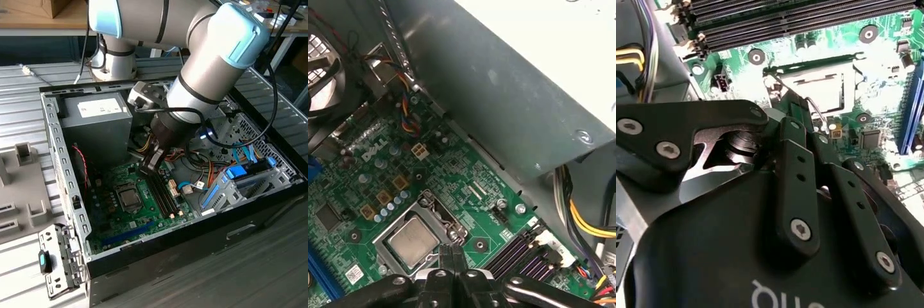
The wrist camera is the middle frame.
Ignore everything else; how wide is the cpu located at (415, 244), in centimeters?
Just about 3.4 centimeters.

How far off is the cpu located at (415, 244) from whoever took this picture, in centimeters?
Looks like 20.2 centimeters.

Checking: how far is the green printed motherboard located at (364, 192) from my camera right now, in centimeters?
The camera is 22.0 centimeters from the green printed motherboard located at (364, 192).

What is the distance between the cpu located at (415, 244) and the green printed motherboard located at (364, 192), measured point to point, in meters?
Best guess: 0.063 meters.

